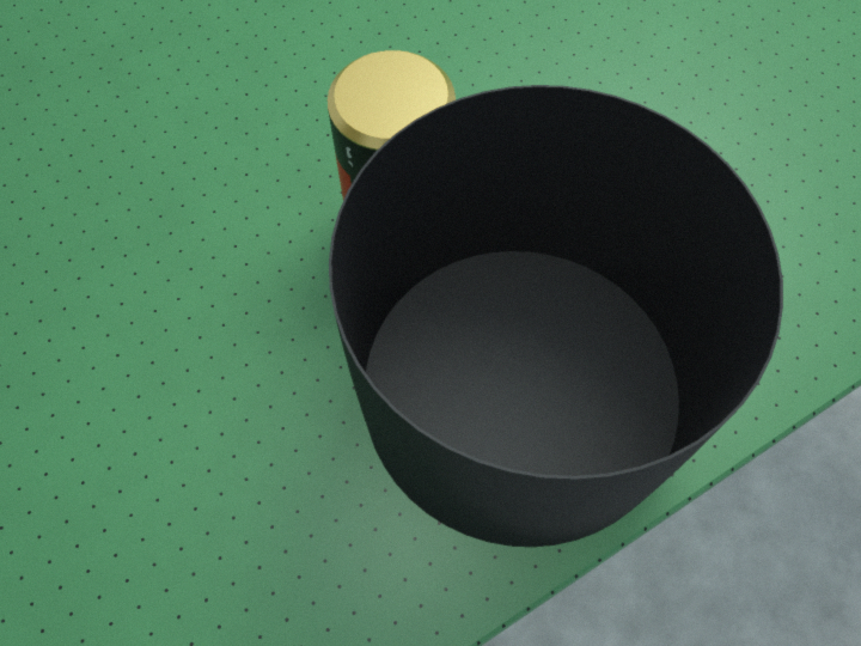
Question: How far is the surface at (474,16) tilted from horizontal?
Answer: Approx. 0°.

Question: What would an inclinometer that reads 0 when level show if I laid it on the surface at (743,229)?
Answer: Approx. 90°.

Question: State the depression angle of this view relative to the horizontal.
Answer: Approx. 64°.

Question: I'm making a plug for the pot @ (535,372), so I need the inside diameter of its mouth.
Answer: Approx. 19 centimetres.

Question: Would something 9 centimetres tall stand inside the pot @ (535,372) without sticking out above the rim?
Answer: Yes.

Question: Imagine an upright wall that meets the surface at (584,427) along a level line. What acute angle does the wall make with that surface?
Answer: Approx. 90°.

